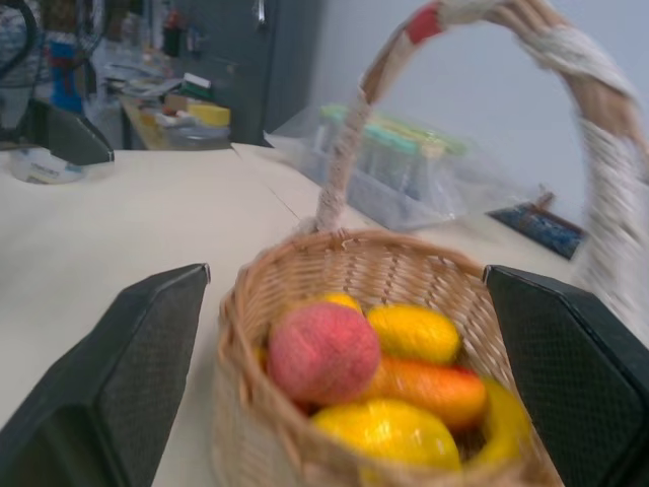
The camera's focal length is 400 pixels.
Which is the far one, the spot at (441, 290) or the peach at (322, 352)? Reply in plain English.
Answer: The spot at (441, 290) is further away.
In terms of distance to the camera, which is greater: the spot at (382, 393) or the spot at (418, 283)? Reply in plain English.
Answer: The spot at (418, 283) is the more distant one.
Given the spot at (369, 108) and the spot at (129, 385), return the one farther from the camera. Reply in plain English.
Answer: I think the spot at (369, 108).
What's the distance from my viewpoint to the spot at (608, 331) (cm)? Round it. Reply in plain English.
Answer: The camera is 6 cm from the spot at (608, 331).
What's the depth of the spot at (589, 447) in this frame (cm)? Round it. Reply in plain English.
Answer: Around 6 cm.
